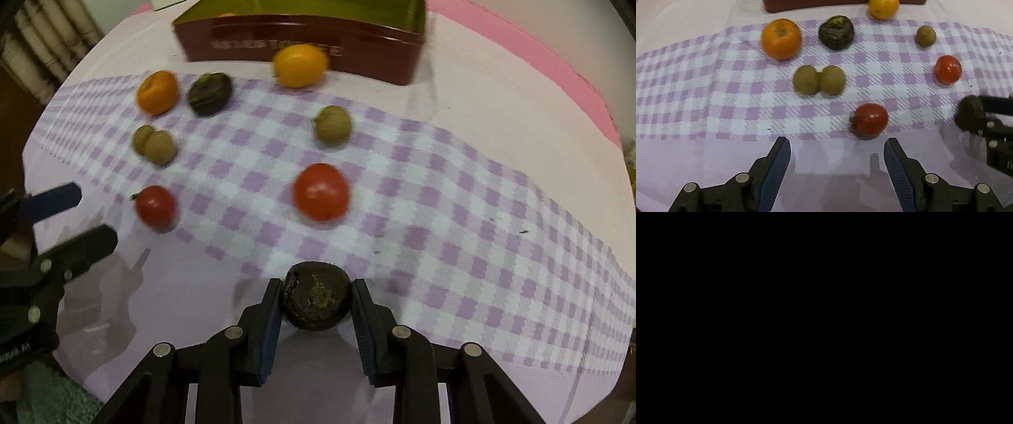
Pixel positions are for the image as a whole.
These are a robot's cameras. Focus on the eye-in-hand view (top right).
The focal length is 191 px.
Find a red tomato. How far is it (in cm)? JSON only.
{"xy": [869, 120], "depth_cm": 14.2}
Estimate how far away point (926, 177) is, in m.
0.07
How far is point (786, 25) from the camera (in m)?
0.17
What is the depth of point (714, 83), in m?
0.17
